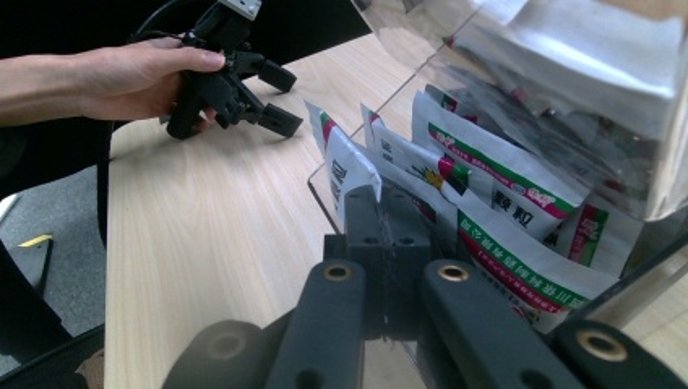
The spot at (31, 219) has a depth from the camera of 1636 millimetres.
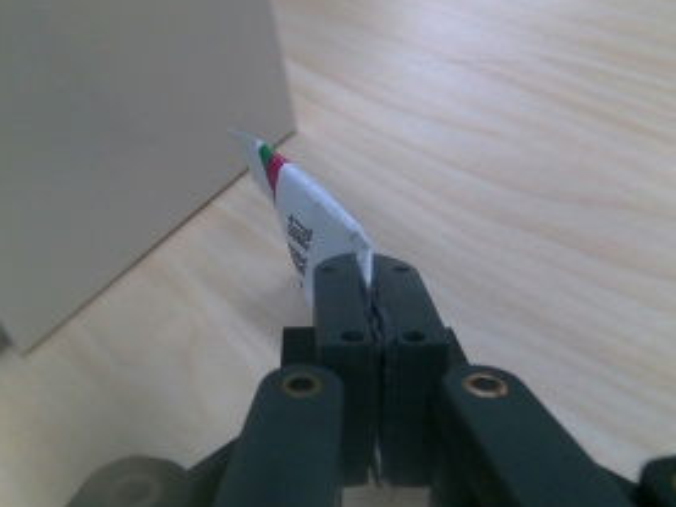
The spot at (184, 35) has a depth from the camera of 148 millimetres.
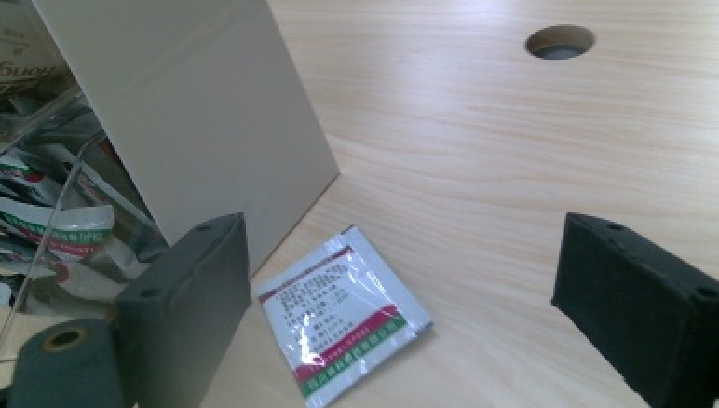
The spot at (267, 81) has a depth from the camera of 212 millimetres.
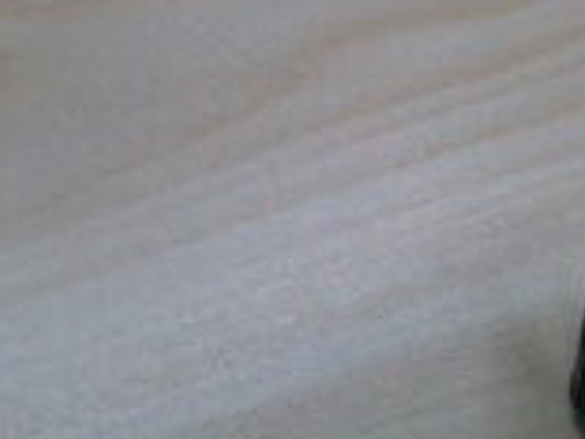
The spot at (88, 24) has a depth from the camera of 139 millimetres.
